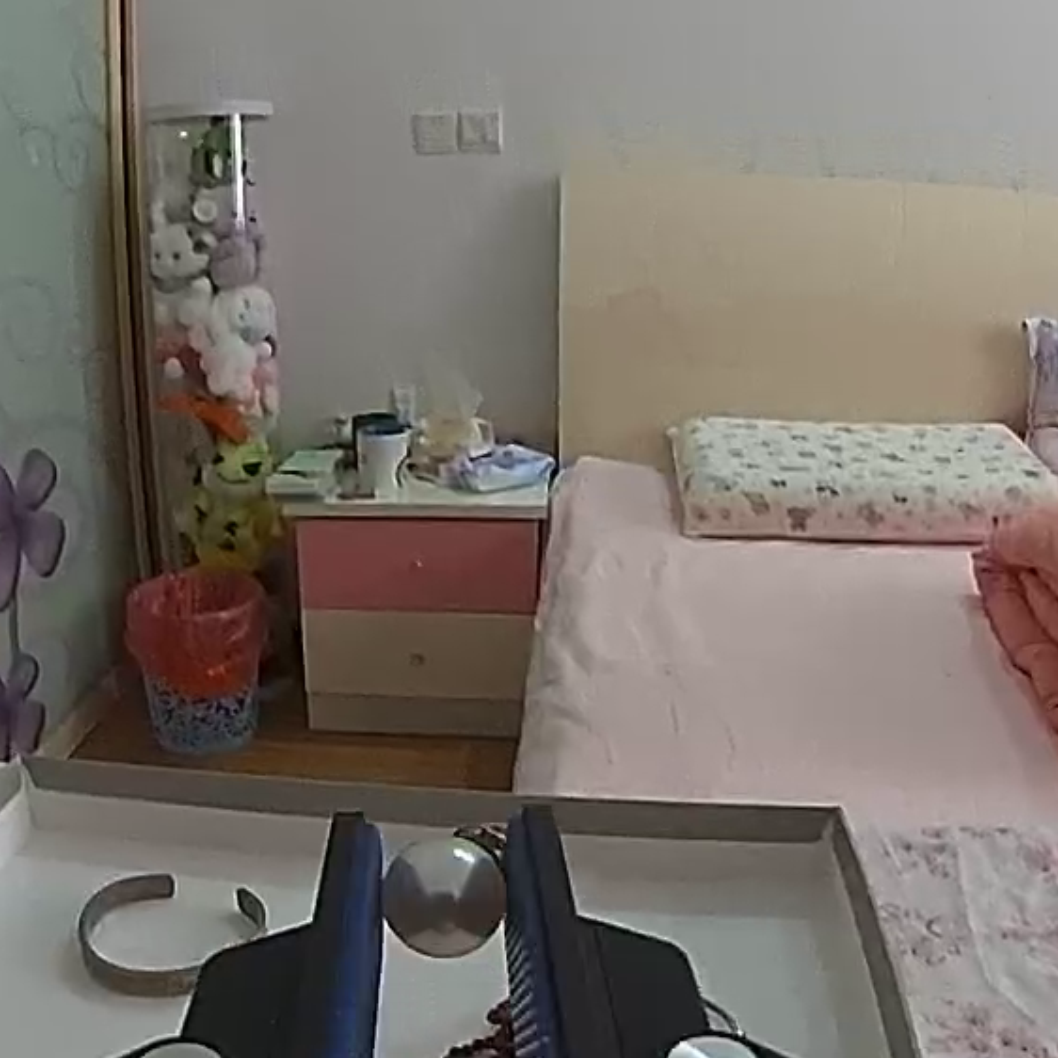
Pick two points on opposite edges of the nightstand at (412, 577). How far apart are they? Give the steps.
Actual size ≈ 47.5 cm
Edges: (409, 733), (415, 481)
Size in the image = √((415 - 409)² + (733 - 481)²) = 252 px
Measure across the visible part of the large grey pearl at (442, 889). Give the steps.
Actual size ≈ 1.4 cm
Edges: (442, 836), (442, 957)
Size in the image = 957 - 836 = 121 px
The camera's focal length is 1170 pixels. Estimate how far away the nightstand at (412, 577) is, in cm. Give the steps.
Distance = focal length × actual size / size in the image = 1170 × 47.5 / 252 = 220.5 cm
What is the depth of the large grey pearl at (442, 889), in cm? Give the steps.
Distance = focal length × actual size / size in the image = 1170 × 1.4 / 121 = 13.5 cm
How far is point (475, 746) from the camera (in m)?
2.110
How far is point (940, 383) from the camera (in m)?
2.132
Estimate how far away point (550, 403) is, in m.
2.345
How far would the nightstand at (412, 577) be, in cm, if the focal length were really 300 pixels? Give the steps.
Distance = focal length × actual size / size in the image = 300 × 47.5 / 252 = 56.5 cm
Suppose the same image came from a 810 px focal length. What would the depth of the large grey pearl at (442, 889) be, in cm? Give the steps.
Distance = focal length × actual size / size in the image = 810 × 1.4 / 121 = 9.4 cm
